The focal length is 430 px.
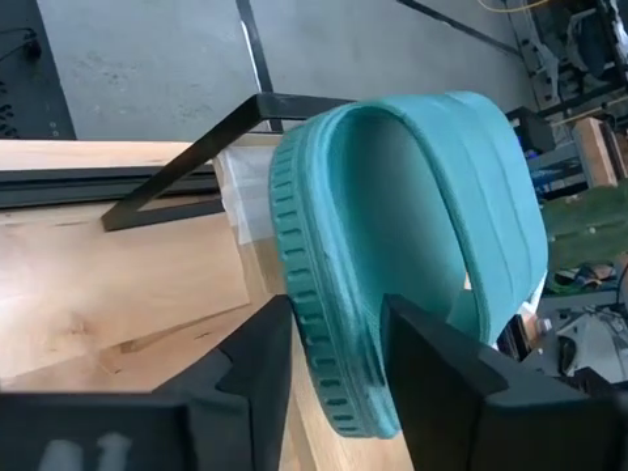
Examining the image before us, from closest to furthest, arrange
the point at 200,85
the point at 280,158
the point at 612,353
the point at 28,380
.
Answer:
1. the point at 280,158
2. the point at 28,380
3. the point at 200,85
4. the point at 612,353

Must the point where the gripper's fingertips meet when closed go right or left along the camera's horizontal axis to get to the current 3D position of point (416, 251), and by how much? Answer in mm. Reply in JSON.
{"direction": "right", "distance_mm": 26}

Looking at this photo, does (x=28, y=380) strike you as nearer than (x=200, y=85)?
Yes

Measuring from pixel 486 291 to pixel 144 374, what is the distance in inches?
9.80

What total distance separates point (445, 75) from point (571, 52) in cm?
157.5

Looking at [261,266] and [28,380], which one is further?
[28,380]

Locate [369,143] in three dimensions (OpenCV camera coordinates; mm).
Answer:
(16, -27, 124)

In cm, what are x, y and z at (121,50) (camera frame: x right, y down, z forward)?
(-59.7, -57.3, 129.0)

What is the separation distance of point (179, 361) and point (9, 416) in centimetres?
28.8

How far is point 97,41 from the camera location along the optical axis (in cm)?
124.1

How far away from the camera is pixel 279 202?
0.357ft

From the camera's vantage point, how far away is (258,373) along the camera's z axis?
64 millimetres

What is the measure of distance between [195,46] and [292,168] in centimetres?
160.0

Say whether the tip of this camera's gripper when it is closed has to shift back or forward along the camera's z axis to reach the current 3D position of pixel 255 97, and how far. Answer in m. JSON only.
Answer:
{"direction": "forward", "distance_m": 0.051}

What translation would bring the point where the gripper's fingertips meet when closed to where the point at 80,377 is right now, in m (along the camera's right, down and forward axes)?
(-0.151, 0.068, 0.146)

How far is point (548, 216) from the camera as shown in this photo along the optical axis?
387 mm

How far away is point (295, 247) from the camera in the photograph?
10.6 cm

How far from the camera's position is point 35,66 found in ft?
1.788

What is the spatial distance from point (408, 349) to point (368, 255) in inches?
1.59

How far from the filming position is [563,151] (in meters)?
1.830

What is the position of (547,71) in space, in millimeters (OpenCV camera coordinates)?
(2086, -1467, 3832)

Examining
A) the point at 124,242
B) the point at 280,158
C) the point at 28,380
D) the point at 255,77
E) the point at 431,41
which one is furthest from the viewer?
the point at 431,41

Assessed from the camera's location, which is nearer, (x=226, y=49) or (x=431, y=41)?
(x=226, y=49)

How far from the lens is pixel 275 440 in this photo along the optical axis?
0.250ft

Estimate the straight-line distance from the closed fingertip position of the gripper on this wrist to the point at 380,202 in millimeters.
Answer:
38

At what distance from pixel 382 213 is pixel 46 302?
227mm

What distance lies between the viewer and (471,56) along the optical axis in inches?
132.82
